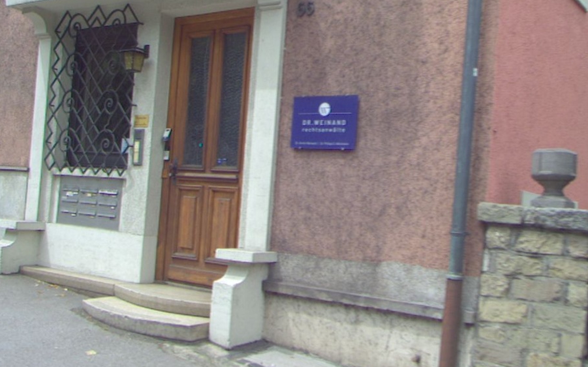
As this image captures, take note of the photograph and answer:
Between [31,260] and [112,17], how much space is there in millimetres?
2615

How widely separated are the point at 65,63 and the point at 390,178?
4153 millimetres

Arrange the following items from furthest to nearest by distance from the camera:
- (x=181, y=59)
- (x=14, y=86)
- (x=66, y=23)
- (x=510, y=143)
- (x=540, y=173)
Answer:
(x=14, y=86) > (x=66, y=23) > (x=181, y=59) > (x=510, y=143) > (x=540, y=173)

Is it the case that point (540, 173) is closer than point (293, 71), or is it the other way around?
point (540, 173)

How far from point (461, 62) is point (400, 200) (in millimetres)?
1041

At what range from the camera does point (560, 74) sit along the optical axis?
5410mm

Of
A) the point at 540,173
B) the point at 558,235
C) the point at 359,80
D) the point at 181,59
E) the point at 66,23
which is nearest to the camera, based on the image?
the point at 558,235

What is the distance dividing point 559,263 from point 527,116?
4.18 feet

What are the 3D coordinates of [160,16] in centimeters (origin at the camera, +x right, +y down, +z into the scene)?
(-126, -153, 628)

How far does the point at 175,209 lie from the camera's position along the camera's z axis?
627cm

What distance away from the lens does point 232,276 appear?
519cm

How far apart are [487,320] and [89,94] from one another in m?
5.18

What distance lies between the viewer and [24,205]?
286 inches

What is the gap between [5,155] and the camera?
7613 millimetres

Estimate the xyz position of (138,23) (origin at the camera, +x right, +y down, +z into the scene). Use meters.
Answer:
(-1.51, -1.51, 6.47)

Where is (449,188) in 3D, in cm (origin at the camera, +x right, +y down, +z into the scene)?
(110, 4, 444)

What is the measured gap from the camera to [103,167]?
270 inches

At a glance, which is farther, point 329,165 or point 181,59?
point 181,59

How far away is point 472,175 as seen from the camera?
424 centimetres

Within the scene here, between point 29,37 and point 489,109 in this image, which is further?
point 29,37

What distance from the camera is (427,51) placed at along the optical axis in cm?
463

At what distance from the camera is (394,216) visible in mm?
4690

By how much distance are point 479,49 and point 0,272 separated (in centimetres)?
524
